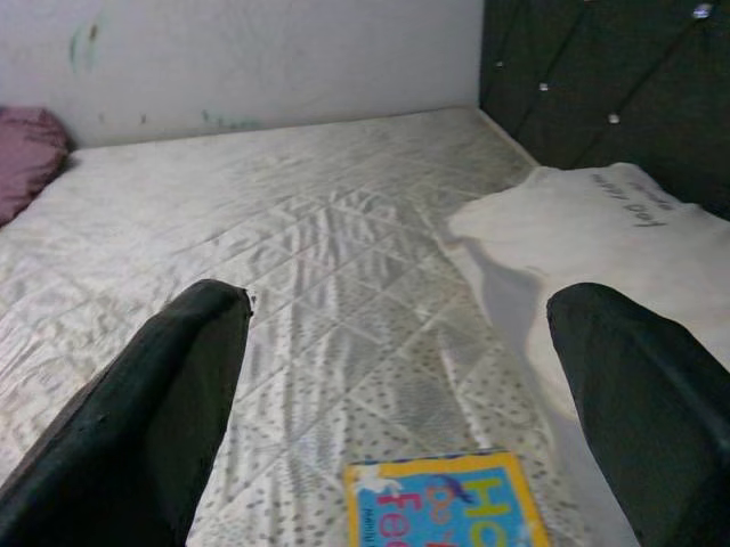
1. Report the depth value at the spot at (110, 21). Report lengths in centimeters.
127.3 centimeters
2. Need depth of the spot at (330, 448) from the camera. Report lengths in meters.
0.535 meters
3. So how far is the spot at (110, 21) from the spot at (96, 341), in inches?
39.8 inches
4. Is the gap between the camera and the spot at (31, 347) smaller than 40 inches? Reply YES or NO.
YES
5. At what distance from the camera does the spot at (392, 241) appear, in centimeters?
88.2 centimeters
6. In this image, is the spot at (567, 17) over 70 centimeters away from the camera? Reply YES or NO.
YES
